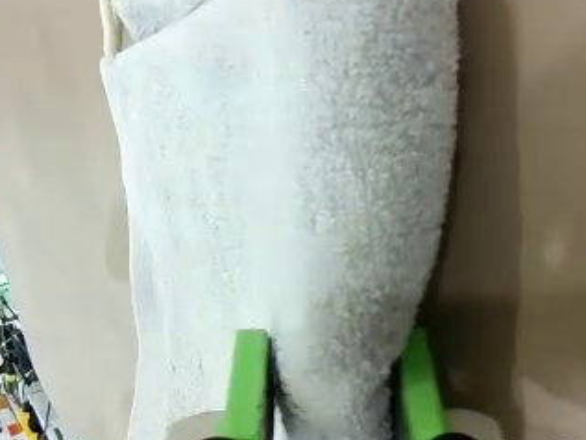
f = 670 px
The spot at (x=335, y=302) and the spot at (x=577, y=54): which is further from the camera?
The spot at (x=335, y=302)
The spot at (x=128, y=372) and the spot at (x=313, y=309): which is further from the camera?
The spot at (x=128, y=372)
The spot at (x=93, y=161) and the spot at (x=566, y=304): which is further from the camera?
The spot at (x=93, y=161)
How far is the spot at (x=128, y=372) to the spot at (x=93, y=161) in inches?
5.6 inches
